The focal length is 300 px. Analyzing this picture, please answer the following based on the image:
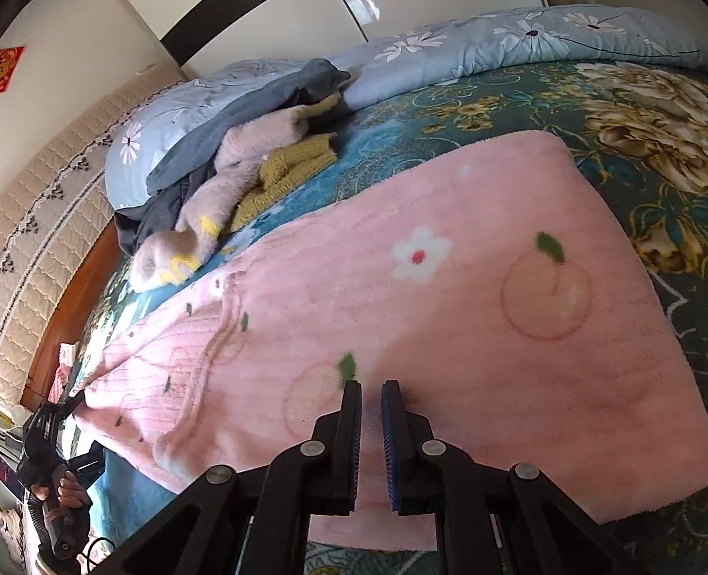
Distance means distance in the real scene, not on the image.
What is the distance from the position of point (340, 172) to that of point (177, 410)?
1.072 ft

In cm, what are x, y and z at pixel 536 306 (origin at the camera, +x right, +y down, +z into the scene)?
(7.7, 0.7, 11.1)

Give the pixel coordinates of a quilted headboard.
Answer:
(29, 218)

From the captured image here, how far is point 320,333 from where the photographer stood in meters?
0.165

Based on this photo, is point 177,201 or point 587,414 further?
point 177,201

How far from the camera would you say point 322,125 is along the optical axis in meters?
0.474

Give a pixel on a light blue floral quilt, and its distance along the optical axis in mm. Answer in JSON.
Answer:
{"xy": [459, 55], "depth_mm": 395}

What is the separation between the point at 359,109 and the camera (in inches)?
19.93

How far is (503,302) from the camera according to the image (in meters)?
0.121

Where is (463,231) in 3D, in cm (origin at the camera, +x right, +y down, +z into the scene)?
(5.6, -2.9, 14.7)

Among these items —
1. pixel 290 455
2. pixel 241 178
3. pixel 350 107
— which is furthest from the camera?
pixel 350 107

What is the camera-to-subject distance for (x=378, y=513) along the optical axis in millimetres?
103

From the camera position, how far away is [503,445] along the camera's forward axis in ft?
0.300

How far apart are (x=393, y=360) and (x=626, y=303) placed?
0.108m

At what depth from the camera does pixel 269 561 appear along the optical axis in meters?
0.037

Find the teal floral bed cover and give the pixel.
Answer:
[681, 159]

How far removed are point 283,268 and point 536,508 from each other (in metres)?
0.194

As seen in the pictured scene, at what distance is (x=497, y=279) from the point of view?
0.419 feet

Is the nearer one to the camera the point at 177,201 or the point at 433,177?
the point at 433,177

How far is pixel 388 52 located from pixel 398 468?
79.5cm

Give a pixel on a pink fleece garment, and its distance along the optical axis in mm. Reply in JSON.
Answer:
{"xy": [409, 307], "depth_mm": 146}
